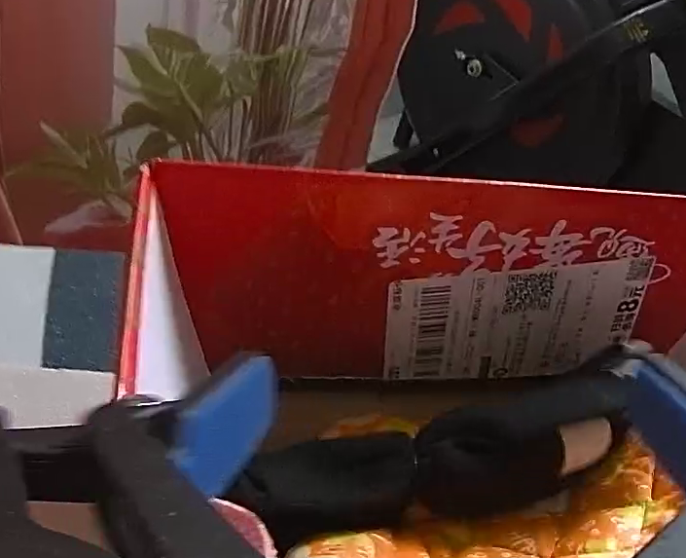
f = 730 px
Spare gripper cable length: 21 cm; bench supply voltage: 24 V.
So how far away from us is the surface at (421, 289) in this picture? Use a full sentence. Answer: From where the picture was taken, the surface at (421, 289) is about 31.5 cm away.
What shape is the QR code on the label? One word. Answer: Square
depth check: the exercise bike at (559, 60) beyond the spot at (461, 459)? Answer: yes
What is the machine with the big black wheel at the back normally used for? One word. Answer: Exercise
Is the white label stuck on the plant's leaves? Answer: No, it's on the box
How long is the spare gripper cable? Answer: 21 cm
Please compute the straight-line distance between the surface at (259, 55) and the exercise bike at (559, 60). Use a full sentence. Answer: The 3D distance between the surface at (259, 55) and the exercise bike at (559, 60) comes to 45.1 cm.
